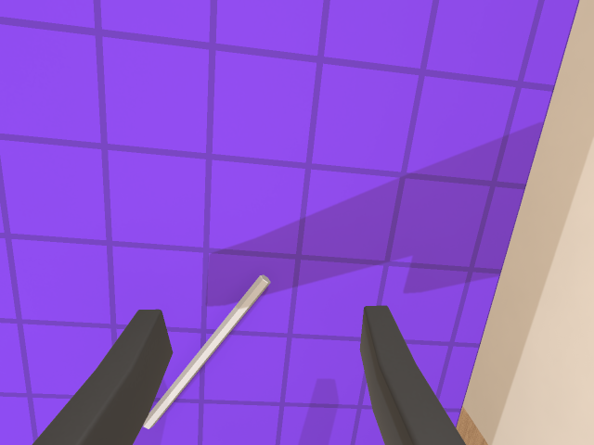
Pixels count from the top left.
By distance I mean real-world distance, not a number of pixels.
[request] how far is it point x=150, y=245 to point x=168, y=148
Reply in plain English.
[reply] The vector from point x=150, y=245 to point x=168, y=148 has a length of 1.3 in.
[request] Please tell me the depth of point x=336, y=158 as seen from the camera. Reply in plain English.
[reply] Seen from the camera, point x=336, y=158 lies at a depth of 4.3 in.
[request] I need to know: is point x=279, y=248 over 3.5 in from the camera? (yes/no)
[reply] yes
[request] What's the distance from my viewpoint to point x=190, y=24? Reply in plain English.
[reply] Measured from the camera, point x=190, y=24 is 3.8 in away.
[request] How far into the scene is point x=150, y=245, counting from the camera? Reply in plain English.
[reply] From where the picture was taken, point x=150, y=245 is about 4.4 in away.
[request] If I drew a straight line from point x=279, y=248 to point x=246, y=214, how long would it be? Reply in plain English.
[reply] The actual distance between point x=279, y=248 and point x=246, y=214 is close to 0.6 in.
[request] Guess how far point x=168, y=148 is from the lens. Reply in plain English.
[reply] The image puts point x=168, y=148 at a depth of 4.1 in.
